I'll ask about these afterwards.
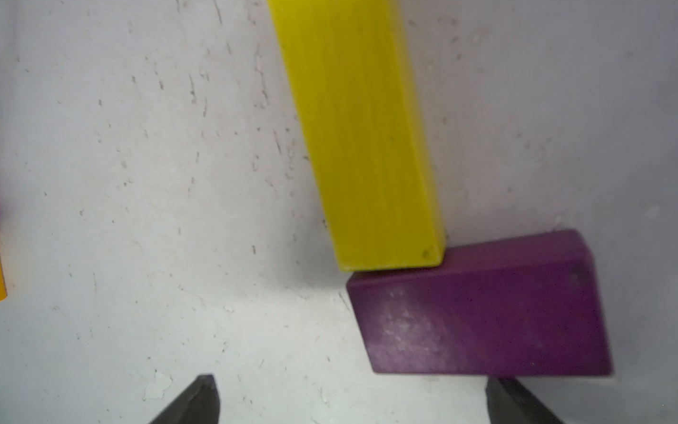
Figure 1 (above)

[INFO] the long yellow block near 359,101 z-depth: 7.7 cm
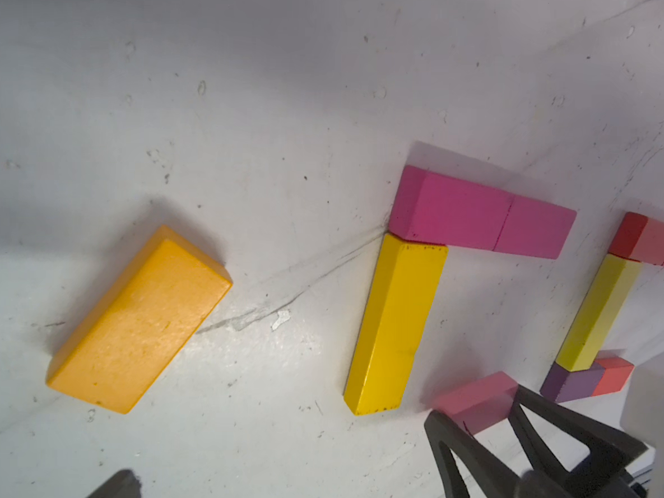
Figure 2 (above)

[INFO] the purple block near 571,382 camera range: 29.4 cm
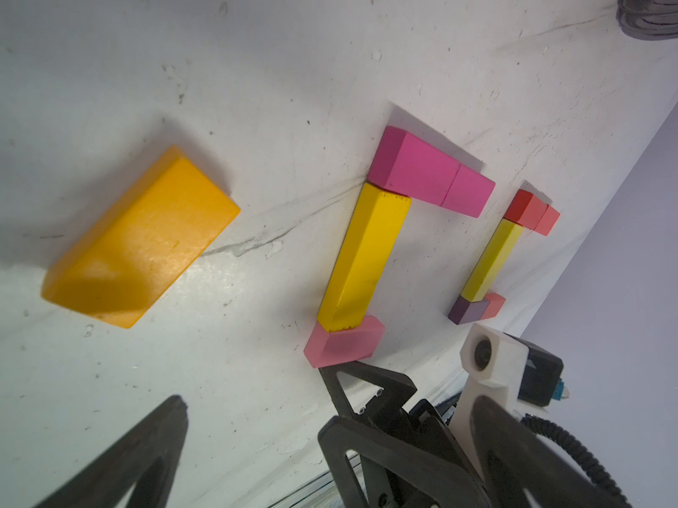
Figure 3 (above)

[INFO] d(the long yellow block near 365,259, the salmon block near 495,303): 27.3 cm
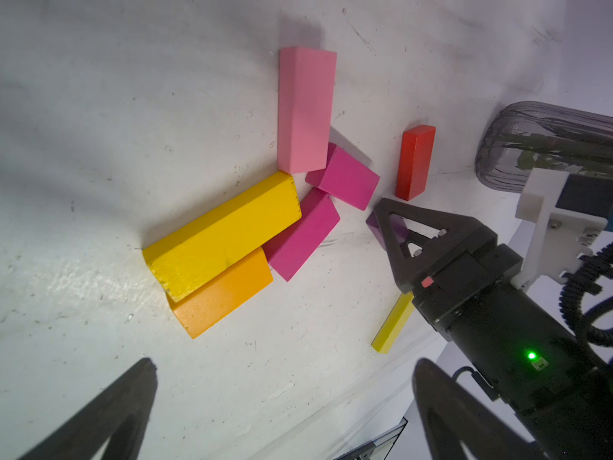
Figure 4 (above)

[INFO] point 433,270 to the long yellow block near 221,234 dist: 15.0 cm
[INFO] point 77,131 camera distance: 9.4 cm
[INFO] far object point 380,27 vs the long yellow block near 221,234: Point 380,27
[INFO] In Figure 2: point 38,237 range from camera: 11.6 cm
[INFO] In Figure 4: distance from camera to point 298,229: 17.2 cm
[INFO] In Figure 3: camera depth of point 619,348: 58.9 cm
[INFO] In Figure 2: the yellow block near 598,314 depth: 27.6 cm
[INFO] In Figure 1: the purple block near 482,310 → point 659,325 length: 4.2 cm
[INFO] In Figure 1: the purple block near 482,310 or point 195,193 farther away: Point 195,193
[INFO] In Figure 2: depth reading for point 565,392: 29.6 cm
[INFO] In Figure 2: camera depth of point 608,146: 23.1 cm
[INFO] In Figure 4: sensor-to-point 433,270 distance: 19.3 cm
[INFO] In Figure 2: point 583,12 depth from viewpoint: 18.5 cm
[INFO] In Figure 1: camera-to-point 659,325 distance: 7.5 cm
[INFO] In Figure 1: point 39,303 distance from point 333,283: 23.1 cm
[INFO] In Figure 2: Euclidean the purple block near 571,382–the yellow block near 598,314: 5.8 cm
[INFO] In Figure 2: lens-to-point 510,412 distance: 25.4 cm
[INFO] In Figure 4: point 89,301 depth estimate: 11.9 cm
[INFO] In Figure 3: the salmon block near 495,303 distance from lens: 36.7 cm
